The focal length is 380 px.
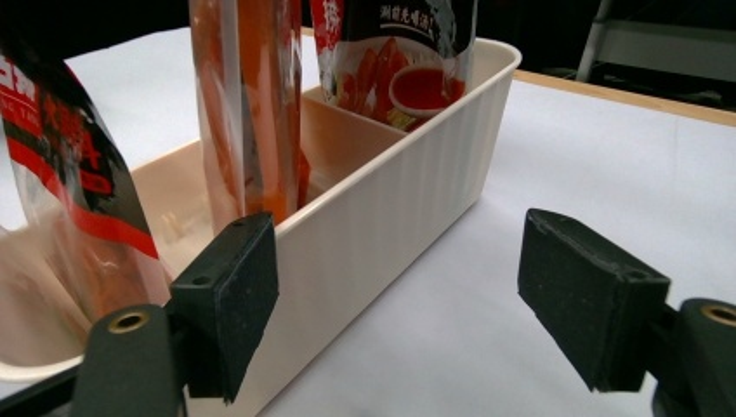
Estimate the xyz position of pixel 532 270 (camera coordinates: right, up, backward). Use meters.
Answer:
(0.041, -0.015, -0.093)

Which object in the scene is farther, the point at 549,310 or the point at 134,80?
the point at 134,80

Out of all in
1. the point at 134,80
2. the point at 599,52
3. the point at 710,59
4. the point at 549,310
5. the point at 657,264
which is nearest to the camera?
the point at 549,310

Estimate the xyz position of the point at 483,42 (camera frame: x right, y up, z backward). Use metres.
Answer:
(0.064, 0.092, -0.208)

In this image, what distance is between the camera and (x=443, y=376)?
16.1 cm

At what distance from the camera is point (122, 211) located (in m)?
0.106

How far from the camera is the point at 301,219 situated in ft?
0.354

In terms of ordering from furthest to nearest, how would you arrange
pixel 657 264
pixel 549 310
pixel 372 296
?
1. pixel 657 264
2. pixel 372 296
3. pixel 549 310

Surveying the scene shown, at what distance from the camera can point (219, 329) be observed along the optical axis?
0.063m

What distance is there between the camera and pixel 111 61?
50.6cm

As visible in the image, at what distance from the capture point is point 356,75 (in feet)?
0.723

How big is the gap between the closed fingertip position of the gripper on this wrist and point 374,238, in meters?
0.039

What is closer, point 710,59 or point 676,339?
point 676,339

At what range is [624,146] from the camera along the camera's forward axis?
283mm

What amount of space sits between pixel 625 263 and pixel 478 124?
0.390 feet

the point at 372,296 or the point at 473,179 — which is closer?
the point at 372,296

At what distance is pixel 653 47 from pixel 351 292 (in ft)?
5.479

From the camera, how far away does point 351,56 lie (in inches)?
8.68

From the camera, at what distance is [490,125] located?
193 mm

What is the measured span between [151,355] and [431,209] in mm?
144

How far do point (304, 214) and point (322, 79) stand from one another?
17.9cm

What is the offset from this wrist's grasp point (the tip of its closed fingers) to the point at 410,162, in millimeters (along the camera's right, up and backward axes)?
(7, 24, -31)

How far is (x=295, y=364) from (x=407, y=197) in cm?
8.0

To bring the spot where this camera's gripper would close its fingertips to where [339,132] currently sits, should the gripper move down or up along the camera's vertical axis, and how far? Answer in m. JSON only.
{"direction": "up", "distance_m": 0.052}

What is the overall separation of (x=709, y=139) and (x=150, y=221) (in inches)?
15.58

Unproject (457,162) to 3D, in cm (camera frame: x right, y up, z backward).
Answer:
(4.3, 2.2, -18.1)

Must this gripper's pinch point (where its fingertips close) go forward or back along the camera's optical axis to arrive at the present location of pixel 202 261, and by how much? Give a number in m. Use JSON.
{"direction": "back", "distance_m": 0.042}
